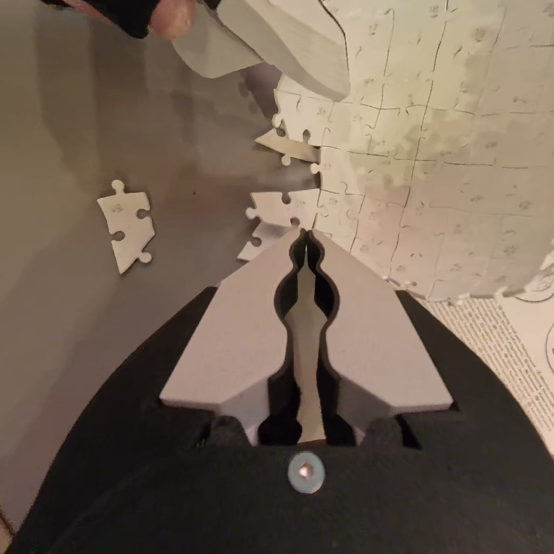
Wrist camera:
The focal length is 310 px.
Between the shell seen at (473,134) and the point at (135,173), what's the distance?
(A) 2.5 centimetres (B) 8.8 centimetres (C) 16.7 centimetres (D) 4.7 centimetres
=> (C) 16.7 centimetres
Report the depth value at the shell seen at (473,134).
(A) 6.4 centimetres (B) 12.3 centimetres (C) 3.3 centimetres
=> (B) 12.3 centimetres
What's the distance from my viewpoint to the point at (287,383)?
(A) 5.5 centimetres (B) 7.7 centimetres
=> (B) 7.7 centimetres
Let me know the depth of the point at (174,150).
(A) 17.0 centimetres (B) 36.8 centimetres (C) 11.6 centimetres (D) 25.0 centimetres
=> (A) 17.0 centimetres
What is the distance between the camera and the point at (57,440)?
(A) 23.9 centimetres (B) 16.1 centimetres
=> (B) 16.1 centimetres
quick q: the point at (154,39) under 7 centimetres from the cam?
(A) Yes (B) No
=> (B) No
